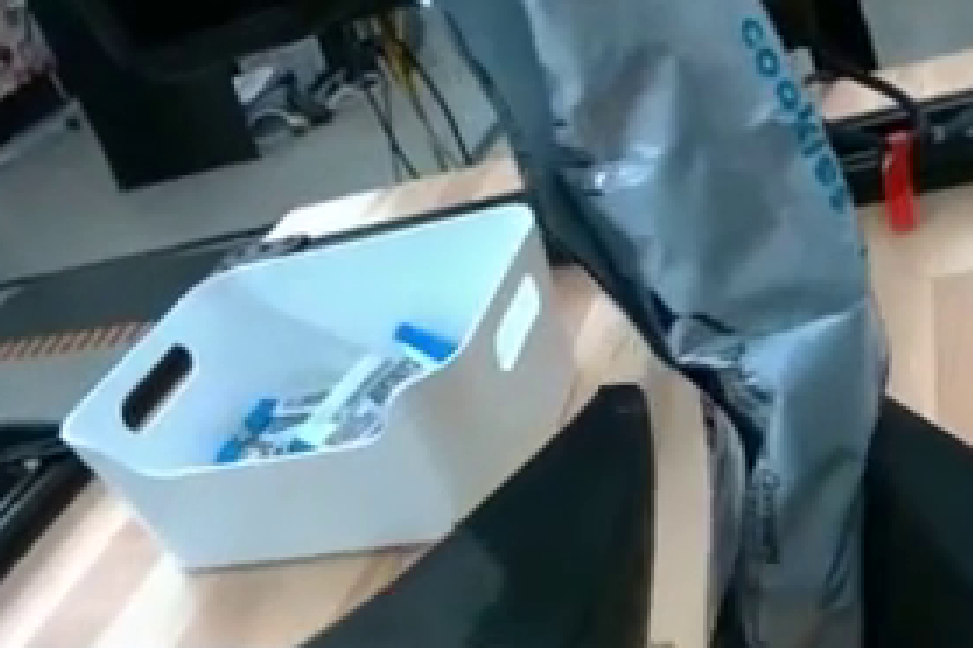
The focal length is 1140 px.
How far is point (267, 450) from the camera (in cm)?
53.7
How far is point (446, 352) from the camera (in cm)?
55.1
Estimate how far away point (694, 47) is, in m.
0.081
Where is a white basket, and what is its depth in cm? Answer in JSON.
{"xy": [453, 274], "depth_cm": 54.2}
